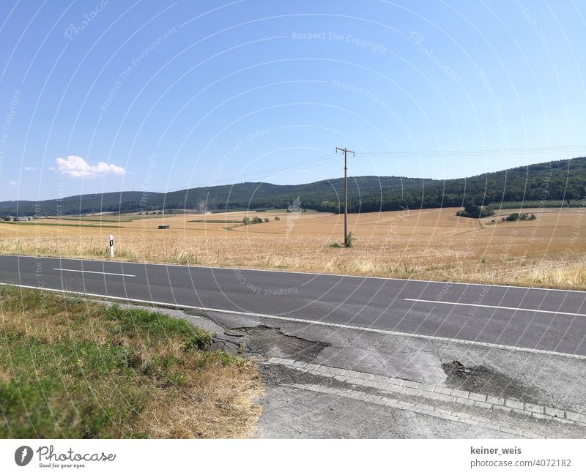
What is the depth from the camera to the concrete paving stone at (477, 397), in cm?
463.7
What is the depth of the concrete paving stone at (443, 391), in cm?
481.2
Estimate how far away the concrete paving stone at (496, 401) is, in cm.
453.5
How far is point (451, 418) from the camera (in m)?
4.137
